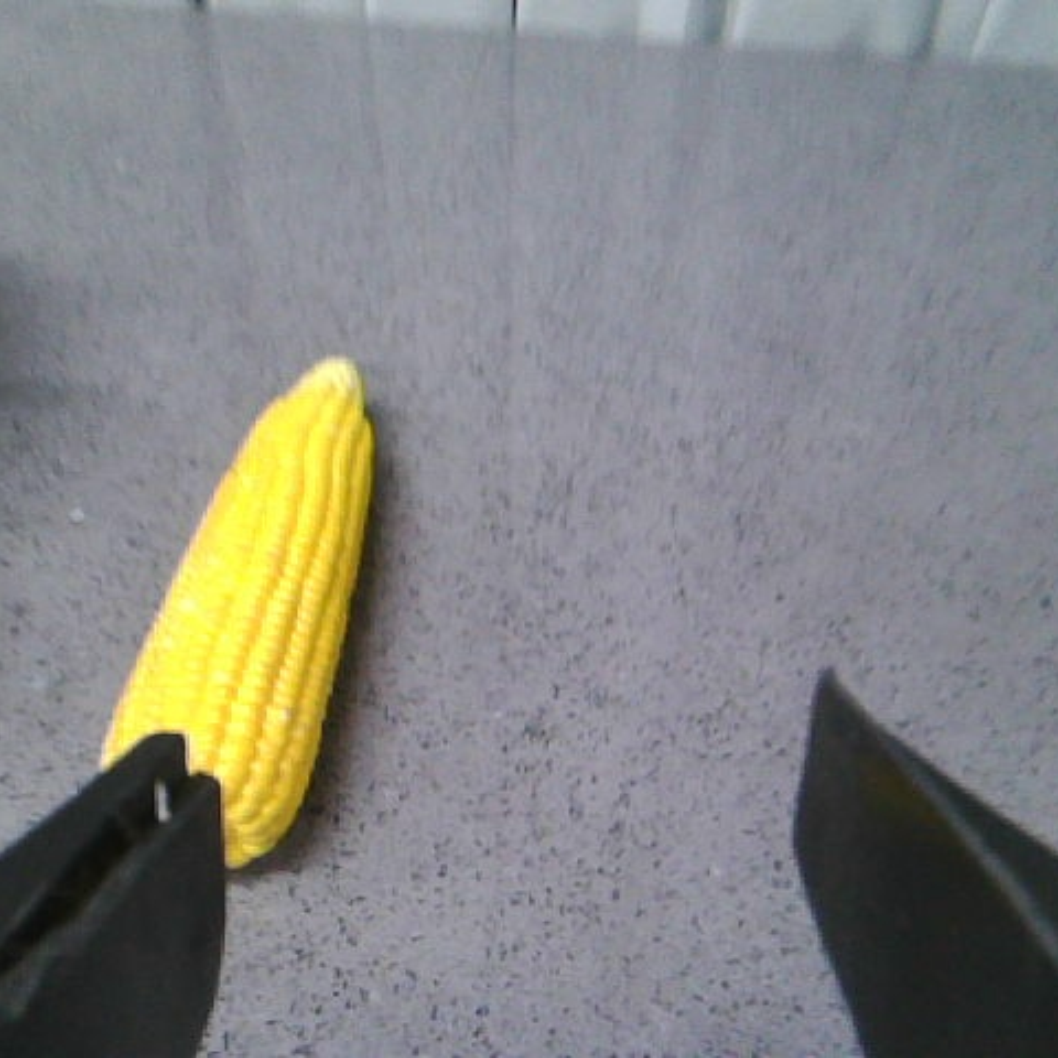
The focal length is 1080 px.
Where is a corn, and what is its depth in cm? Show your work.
Location: (236, 660)
Edges: (179, 566), (341, 636)
Size in the image = sqrt((341 - 179)^2 + (636 - 566)^2) = 176 px
Real size: about 4.8 cm
Distance from the camera = focal length * real size / size in the image = 1080 * 4.8 / 176 = 29.5 cm
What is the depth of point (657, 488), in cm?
37.9
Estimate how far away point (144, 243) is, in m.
0.481
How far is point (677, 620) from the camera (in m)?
0.338
